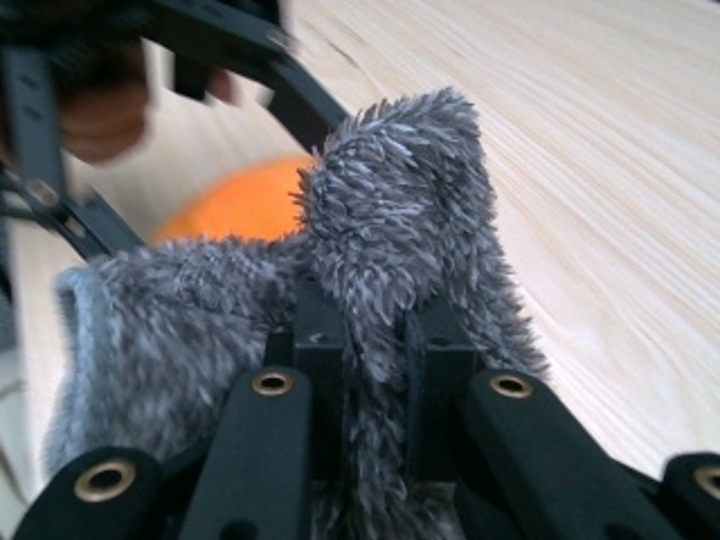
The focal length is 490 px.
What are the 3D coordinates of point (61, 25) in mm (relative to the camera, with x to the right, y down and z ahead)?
(-90, -74, 138)

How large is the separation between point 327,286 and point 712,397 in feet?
0.66

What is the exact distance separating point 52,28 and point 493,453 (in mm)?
161

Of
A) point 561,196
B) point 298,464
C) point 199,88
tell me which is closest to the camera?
point 298,464

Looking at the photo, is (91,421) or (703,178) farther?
(703,178)

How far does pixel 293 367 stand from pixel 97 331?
38 mm

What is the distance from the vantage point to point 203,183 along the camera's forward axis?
29.1 cm

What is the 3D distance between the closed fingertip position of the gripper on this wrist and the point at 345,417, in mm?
37

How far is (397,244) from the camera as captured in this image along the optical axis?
0.09m

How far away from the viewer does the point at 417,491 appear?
84 millimetres

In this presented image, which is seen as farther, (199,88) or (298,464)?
(199,88)

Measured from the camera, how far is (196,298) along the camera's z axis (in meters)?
0.09

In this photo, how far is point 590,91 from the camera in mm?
369

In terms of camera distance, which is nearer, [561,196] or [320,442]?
[320,442]

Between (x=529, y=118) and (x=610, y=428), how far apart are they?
219 mm

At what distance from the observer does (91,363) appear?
8.2 cm

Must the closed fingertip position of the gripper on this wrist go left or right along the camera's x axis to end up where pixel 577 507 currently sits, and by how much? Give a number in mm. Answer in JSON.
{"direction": "right", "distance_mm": 23}

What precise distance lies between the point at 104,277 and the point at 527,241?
0.23 meters

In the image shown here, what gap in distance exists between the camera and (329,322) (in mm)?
79

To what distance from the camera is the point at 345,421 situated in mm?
80

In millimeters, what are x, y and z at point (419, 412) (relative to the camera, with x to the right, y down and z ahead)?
(9, 22, 77)

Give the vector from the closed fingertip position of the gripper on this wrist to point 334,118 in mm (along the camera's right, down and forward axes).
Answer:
(-7, -57, 50)

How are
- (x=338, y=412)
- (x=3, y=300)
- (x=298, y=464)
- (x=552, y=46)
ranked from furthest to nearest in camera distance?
(x=3, y=300)
(x=552, y=46)
(x=338, y=412)
(x=298, y=464)

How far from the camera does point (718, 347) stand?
229 mm

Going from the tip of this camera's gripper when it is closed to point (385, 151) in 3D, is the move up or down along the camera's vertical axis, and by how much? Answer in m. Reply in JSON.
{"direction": "up", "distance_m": 0.028}

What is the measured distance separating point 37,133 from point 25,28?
33 millimetres

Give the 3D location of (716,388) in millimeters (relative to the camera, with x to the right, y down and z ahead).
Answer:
(147, 49, 216)
